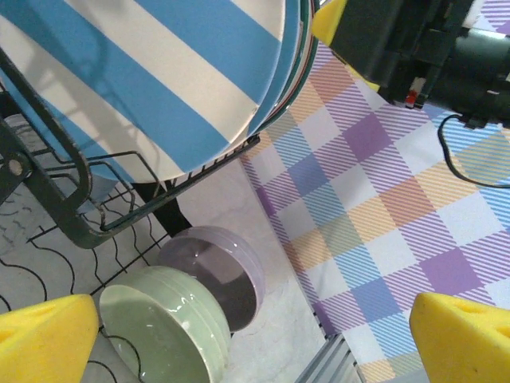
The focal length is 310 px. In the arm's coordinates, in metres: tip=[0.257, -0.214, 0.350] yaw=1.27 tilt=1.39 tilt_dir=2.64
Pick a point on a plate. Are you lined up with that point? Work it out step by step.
Plate: pixel (163, 80)
Where the gripper would land if it went straight down: below the picture
Offset right in the picture ≈ -0.045 m
Offset up in the picture ≈ 0.149 m
Picture right, in the arm's axes = (cos(yaw), sin(yaw)) = (cos(1.27), sin(1.27)) = (0.296, 0.955)
Picture up, in the arm's axes = (-sin(yaw), cos(yaw)) = (-0.955, 0.296)
Move = offset right × picture right + offset up × picture up = -0.045 × (0.296, 0.955) + 0.149 × (-0.955, 0.296) = (-0.156, 0.001) m
Target = tip + move = (0.257, -0.214) + (-0.156, 0.001) = (0.101, -0.213) m
Distance to move = √((-0.156)² + 0.001²) = 0.156 m
Lined up (within 0.02 m)? 0.156 ≥ 0.02, so no
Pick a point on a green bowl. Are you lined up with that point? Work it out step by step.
Green bowl: pixel (154, 297)
Where the gripper would land if it went straight down: below the picture
Offset right in the picture ≈ 0.064 m
Offset up in the picture ≈ 0.104 m
Picture right, in the arm's axes = (cos(yaw), sin(yaw)) = (cos(1.27), sin(1.27)) = (0.296, 0.955)
Picture up, in the arm's axes = (-sin(yaw), cos(yaw)) = (-0.955, 0.296)
Move = offset right × picture right + offset up × picture up = 0.064 × (0.296, 0.955) + 0.104 × (-0.955, 0.296) = (-0.080, 0.092) m
Target = tip + move = (0.257, -0.214) + (-0.080, 0.092) = (0.177, -0.122) m
Distance to move = √((-0.080)² + 0.092²) = 0.122 m
Lined up (within 0.02 m)? 0.122 ≥ 0.02, so no
